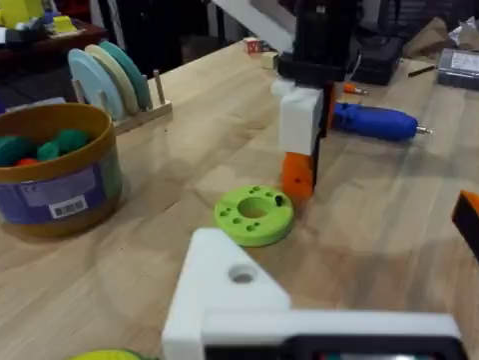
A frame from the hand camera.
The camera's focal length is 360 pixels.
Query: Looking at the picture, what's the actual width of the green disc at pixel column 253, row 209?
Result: 8.5 cm
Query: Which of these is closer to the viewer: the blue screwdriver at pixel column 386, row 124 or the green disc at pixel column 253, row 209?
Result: the green disc
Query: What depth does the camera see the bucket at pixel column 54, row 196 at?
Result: 35.5 cm
